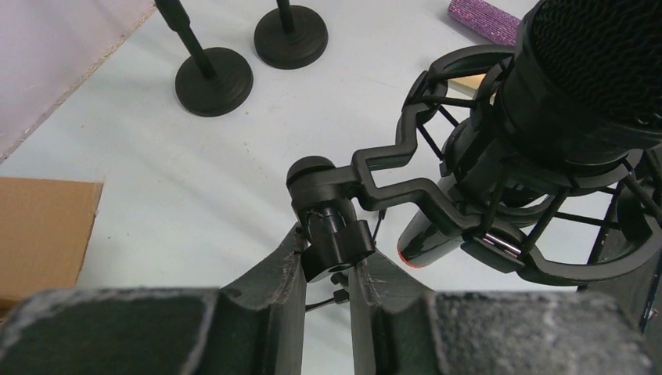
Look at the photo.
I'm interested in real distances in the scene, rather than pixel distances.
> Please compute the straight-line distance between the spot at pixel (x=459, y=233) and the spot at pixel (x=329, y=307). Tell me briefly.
Straight line: 275 mm.
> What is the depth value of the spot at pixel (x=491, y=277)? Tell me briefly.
Close to 372 mm.
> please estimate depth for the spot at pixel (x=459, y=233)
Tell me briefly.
127 mm from the camera.
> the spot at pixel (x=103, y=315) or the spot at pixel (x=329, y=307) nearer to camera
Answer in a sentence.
The spot at pixel (x=103, y=315) is the nearer one.
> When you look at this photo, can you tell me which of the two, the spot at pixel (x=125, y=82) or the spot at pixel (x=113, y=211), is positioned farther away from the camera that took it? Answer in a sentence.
My answer is the spot at pixel (x=125, y=82).
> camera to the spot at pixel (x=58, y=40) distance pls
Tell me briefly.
Roughly 471 mm.
